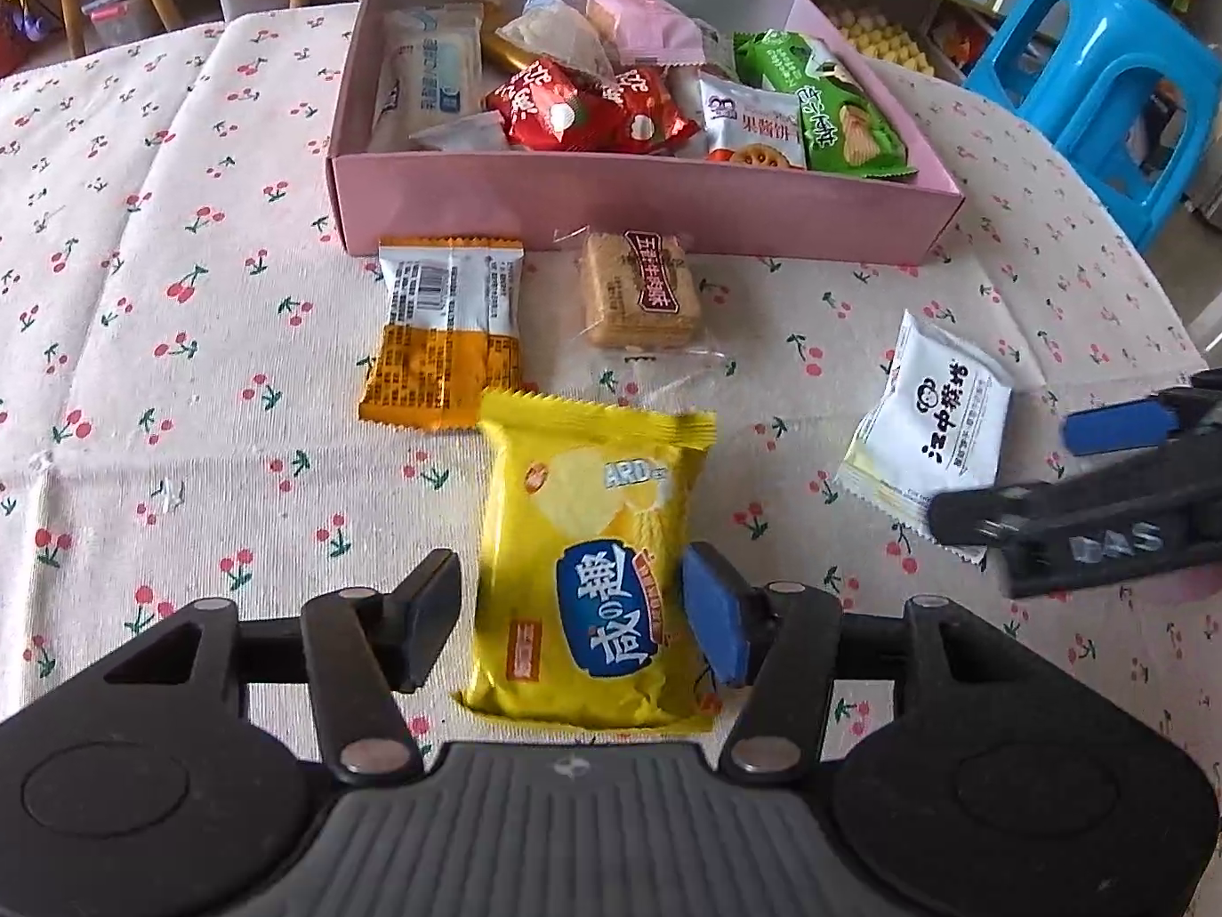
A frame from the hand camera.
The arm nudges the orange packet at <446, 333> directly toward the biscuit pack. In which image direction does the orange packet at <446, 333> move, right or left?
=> right
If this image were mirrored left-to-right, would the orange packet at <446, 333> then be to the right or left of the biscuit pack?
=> right
